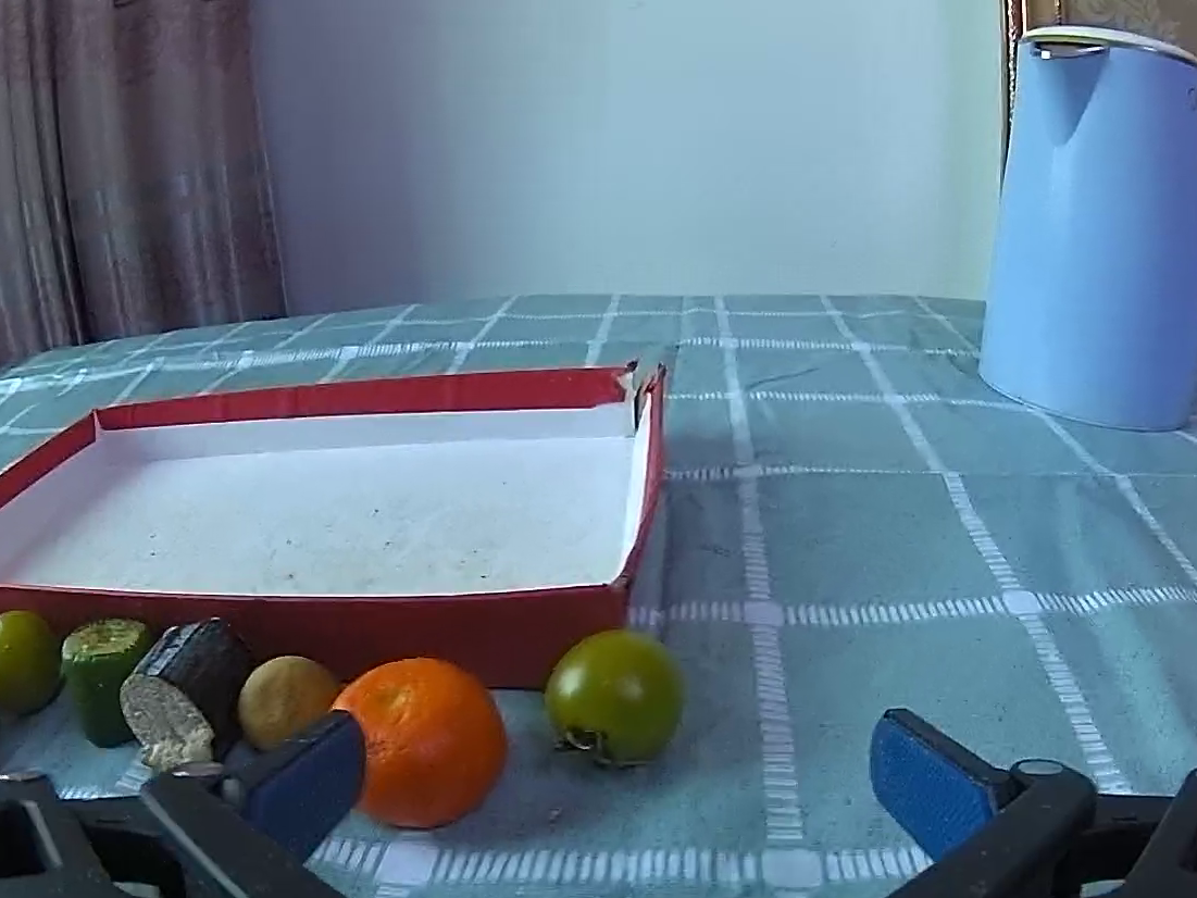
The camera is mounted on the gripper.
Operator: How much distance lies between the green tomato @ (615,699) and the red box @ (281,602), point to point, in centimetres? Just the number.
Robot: 10.0
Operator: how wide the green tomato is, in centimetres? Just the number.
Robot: 3.4
